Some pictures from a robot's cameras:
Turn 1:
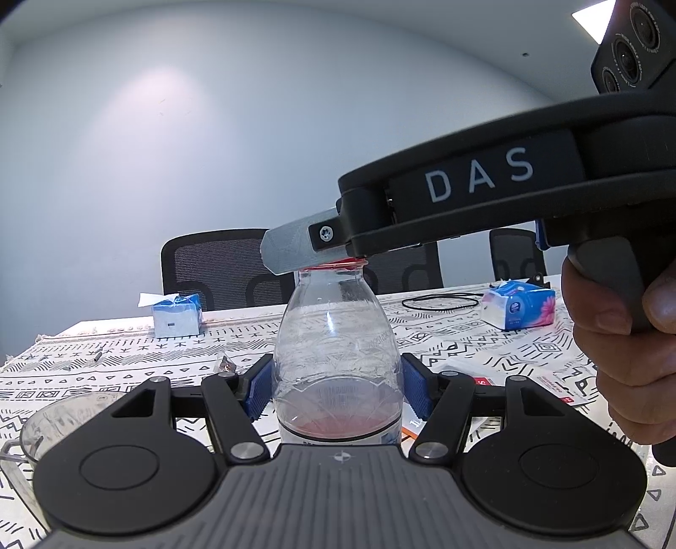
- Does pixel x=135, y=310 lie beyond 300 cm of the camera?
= No
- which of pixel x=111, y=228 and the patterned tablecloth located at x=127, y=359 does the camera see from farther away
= pixel x=111, y=228
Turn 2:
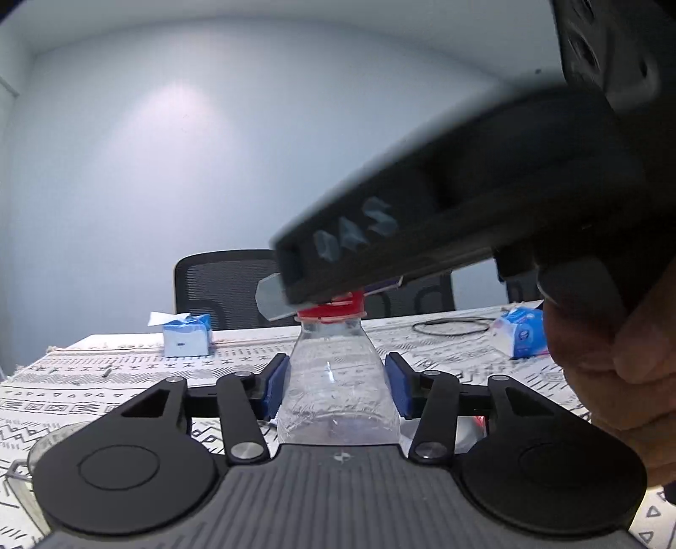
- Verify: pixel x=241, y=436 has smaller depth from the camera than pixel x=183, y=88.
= Yes
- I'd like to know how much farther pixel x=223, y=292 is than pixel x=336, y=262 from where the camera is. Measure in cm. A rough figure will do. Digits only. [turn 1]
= 88
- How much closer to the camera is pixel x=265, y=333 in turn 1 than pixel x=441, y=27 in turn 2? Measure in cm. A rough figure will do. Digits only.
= 108
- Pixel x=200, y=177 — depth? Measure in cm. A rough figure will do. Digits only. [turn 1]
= 152
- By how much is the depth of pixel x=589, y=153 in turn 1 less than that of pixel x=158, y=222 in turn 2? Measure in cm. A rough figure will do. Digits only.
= 145
